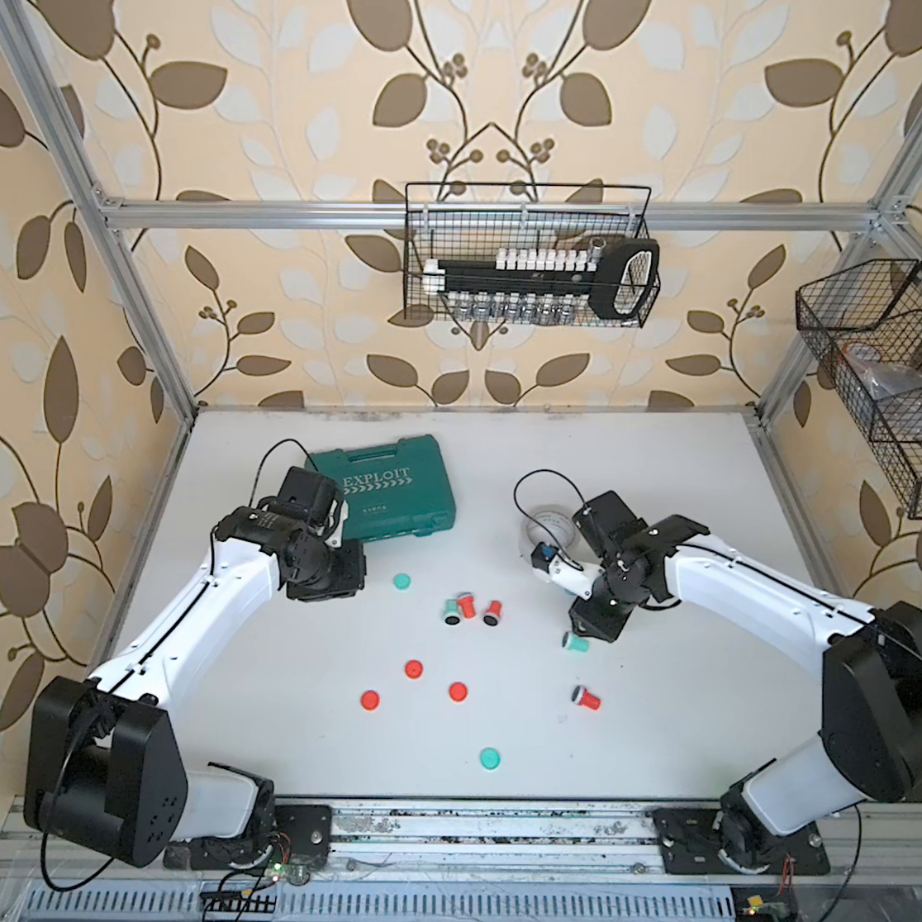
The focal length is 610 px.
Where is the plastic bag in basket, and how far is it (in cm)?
(911, 406), 71.5 cm
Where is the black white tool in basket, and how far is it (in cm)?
(620, 280), 85.0 cm
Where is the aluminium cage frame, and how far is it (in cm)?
(874, 217), 91.8 cm
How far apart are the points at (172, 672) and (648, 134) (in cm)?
88.8
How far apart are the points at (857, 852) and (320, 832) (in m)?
0.647
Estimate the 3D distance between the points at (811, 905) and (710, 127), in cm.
99.9
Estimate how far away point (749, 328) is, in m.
1.107
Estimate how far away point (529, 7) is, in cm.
74.6
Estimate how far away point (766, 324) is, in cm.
109.7
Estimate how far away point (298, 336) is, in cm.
113.2
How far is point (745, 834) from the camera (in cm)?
65.3
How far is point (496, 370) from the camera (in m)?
1.194
